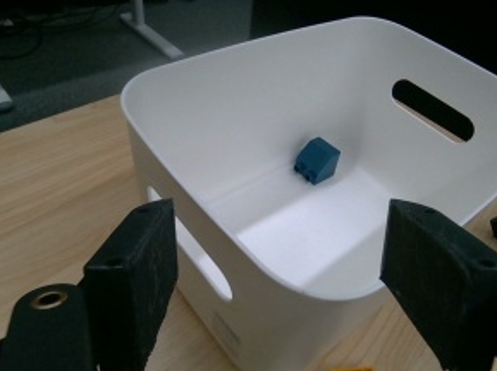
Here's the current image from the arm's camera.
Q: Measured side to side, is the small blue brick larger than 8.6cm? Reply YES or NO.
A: NO
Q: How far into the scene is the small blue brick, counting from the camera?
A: 37.4cm
